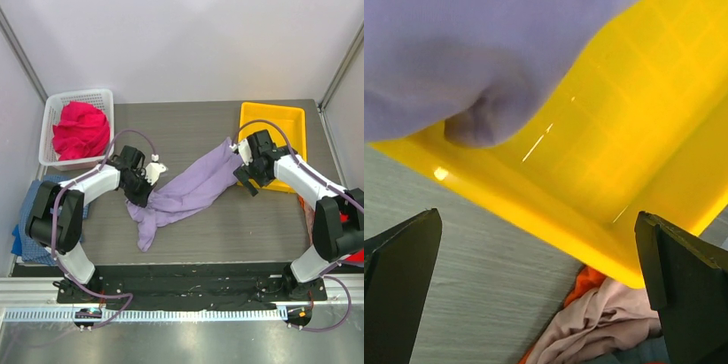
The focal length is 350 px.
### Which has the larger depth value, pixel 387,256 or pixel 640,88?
Pixel 640,88, it's more distant.

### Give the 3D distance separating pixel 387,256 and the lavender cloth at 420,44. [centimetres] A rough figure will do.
The distance is about 7 centimetres.

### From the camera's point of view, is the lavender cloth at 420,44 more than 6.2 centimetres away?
Yep

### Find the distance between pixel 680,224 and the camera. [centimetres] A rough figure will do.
Roughly 26 centimetres from the viewpoint.

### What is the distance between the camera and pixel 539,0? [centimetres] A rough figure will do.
11 centimetres, roughly.

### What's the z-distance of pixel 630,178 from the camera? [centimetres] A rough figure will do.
The camera is 29 centimetres from pixel 630,178.

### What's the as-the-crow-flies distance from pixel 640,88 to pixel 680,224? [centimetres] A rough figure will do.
Around 11 centimetres, point to point.

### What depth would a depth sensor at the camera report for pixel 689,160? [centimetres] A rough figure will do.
Depth: 28 centimetres.

